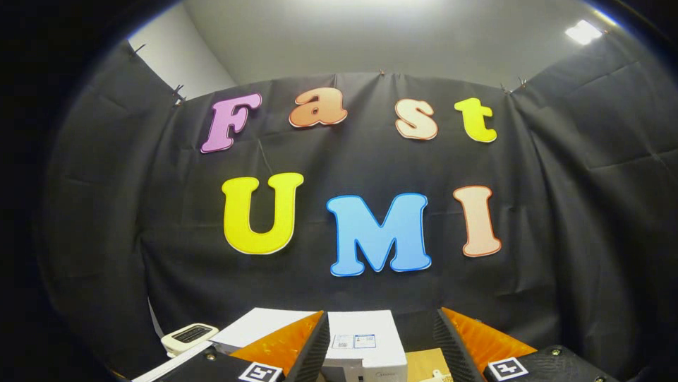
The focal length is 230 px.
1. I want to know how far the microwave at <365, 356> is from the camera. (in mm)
The depth is 304 millimetres.
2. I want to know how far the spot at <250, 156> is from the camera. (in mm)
The depth is 830 millimetres.
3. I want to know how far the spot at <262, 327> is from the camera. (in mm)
The depth is 441 millimetres.
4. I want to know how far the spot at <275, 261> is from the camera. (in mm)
The depth is 723 millimetres.
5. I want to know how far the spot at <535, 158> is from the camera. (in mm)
The depth is 720 millimetres.
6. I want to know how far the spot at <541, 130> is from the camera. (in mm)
The depth is 692 millimetres.
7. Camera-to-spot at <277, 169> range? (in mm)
810 millimetres, roughly.
